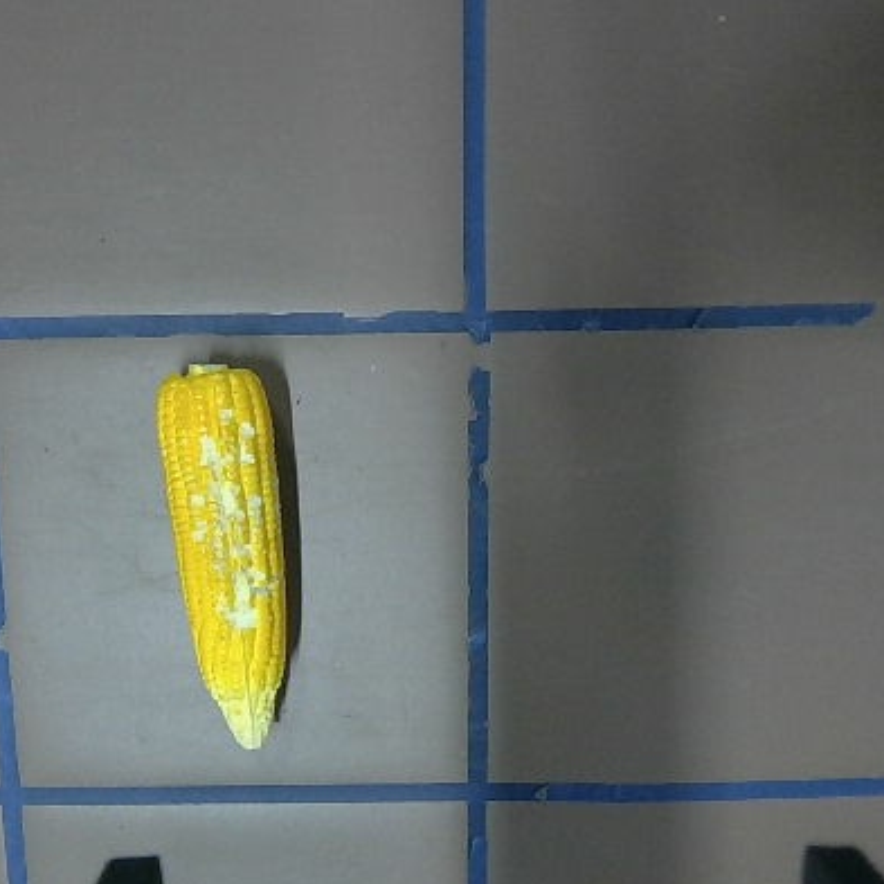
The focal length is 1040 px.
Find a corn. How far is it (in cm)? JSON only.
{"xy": [214, 419], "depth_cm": 45.2}
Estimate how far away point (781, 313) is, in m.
0.48
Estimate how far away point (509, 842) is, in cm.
53.5
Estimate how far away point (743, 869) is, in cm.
53.7
